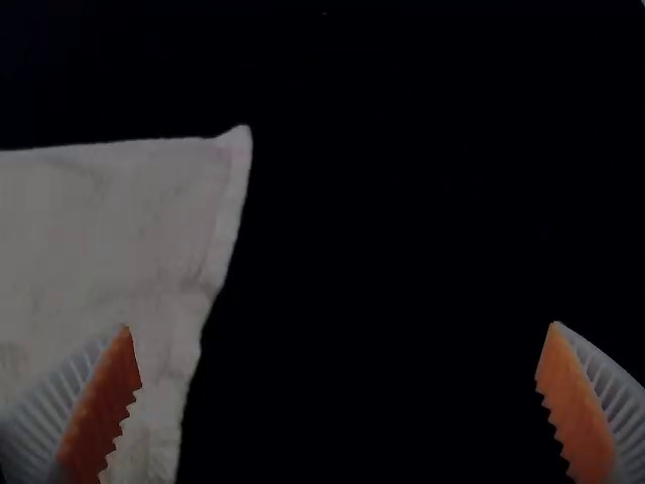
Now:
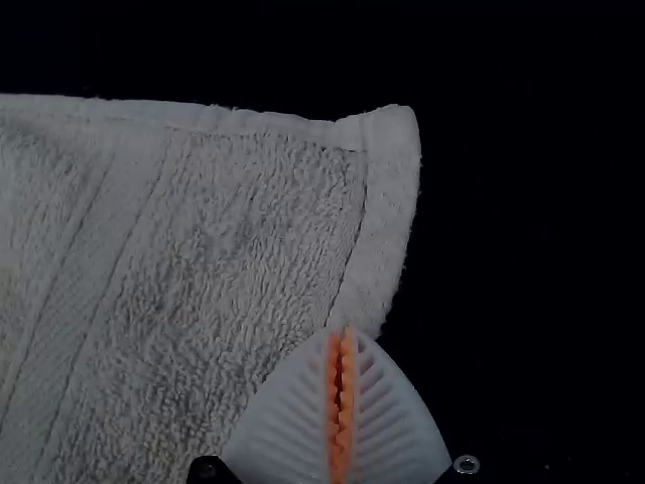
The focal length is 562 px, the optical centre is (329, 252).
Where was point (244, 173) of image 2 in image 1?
[177, 164]
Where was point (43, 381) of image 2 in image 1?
[86, 273]
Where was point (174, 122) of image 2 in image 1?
[141, 148]
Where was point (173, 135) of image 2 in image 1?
[142, 153]
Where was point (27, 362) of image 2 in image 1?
[76, 268]
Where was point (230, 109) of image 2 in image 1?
[167, 138]
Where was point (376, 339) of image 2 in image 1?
[239, 220]
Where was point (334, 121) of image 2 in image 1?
[213, 138]
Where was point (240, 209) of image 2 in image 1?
[176, 179]
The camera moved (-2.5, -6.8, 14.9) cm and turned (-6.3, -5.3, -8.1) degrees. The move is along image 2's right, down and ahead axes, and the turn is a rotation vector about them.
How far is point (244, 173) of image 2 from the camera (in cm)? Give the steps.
In image 1: (177, 164)
Lens distortion: too large to triangulate
Depth ~ 13.8 cm
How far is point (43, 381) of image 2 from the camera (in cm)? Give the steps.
In image 1: (86, 273)
Lens distortion: too large to triangulate
Depth ~ 12.4 cm
